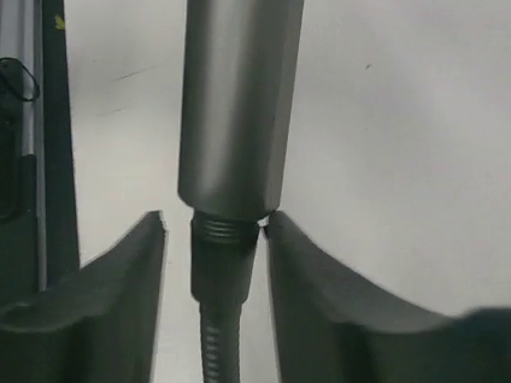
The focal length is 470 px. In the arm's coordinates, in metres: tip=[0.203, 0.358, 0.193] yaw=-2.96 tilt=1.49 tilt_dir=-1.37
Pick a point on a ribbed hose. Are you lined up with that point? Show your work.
Ribbed hose: pixel (218, 324)
Going straight down, the gripper lands at: (217, 223)
Gap right in the image ≈ -0.002 m
Gap up in the image ≈ -0.027 m
Image right, in the arm's axes = (cos(yaw), sin(yaw)) = (cos(-2.96), sin(-2.96)) = (-0.984, -0.181)
Image up, in the arm's axes = (-sin(yaw), cos(yaw)) = (0.181, -0.984)
Move = gap right · image right + gap up · image up = -0.002 · (-0.984, -0.181) + (-0.027) · (0.181, -0.984) = (-0.003, 0.027) m
New position = tip + move = (0.203, 0.358) + (-0.003, 0.027) = (0.200, 0.385) m
Distance to move = √((-0.003)² + 0.027²) = 0.027 m
Lined up (within 0.02 m)? 0.027 ≥ 0.02, so no
